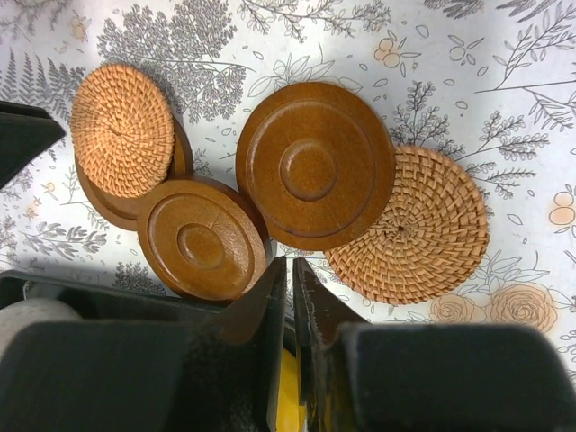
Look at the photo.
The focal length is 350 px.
Would you mind estimating how wide the wooden disc located at (315,155) is?
=> 10.0 centimetres
Please report the distance between the lens and the woven disc located at (427,242).
=> 22.6 centimetres
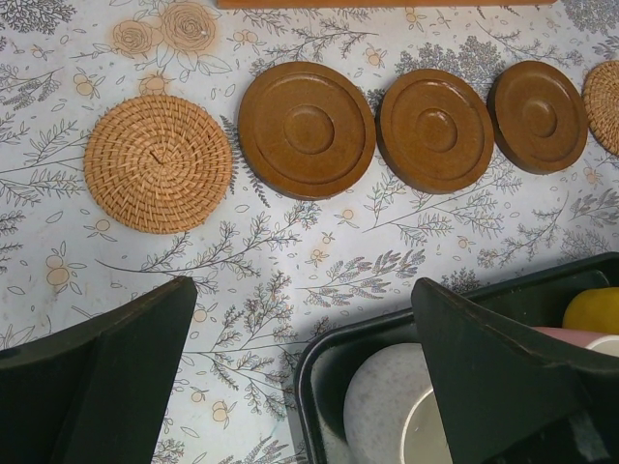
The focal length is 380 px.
Would you mind estimating how wide the wooden coaster located at (306,125) is?
=> 10.7 centimetres
Please report the distance between the lens and the wooden coaster located at (306,125).
=> 29.4 centimetres
